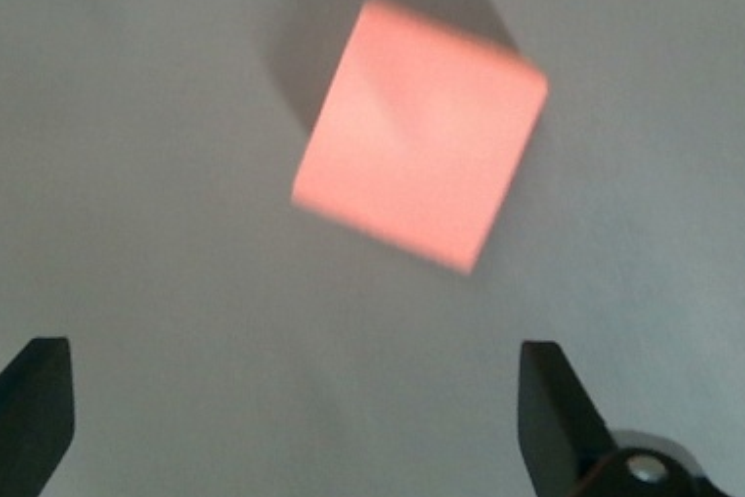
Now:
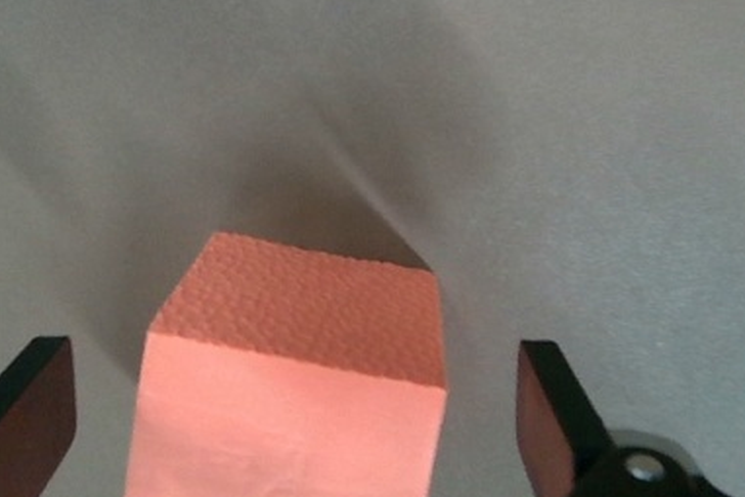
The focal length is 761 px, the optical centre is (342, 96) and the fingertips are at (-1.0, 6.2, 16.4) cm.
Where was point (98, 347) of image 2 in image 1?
[274, 84]
